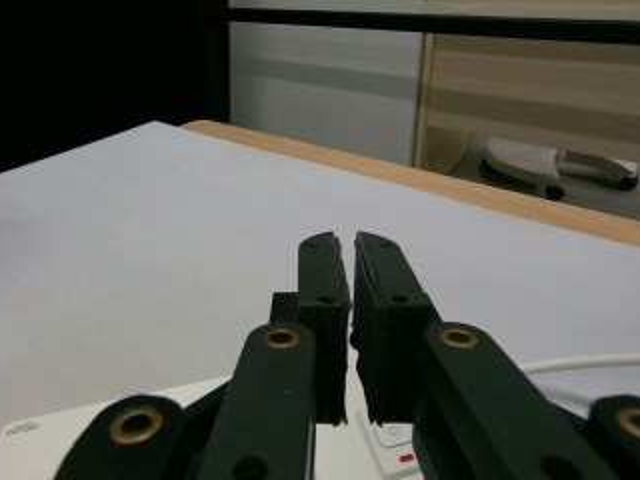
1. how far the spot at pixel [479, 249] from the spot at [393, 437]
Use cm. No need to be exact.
23 cm
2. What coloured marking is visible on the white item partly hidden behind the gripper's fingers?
A small red mark
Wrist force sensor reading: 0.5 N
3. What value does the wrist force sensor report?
0.5 N
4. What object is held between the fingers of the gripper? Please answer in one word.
Nothing
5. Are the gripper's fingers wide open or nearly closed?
The gripper's fingers are nearly closed, with only a narrow gap between them.
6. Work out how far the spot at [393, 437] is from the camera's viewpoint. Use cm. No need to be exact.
21 cm
